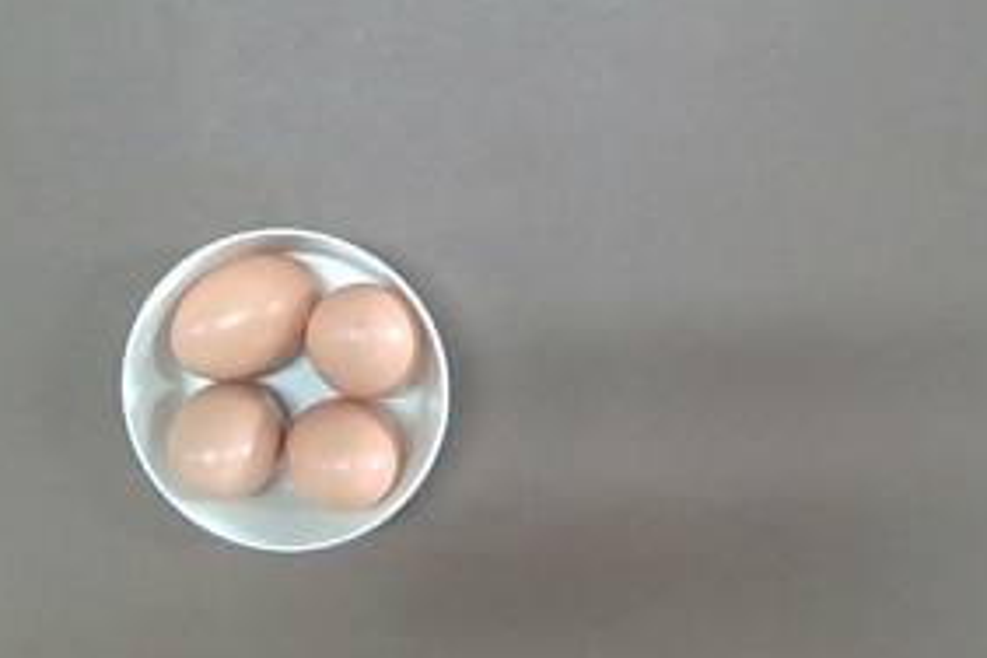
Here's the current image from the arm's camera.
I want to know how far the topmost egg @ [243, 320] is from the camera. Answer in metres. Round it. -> 0.50 m
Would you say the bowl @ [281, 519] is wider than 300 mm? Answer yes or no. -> no
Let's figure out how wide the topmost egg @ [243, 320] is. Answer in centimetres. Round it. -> 5 cm
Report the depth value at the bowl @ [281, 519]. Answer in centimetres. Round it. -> 51 cm
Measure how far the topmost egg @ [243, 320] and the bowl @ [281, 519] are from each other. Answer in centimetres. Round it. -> 8 cm
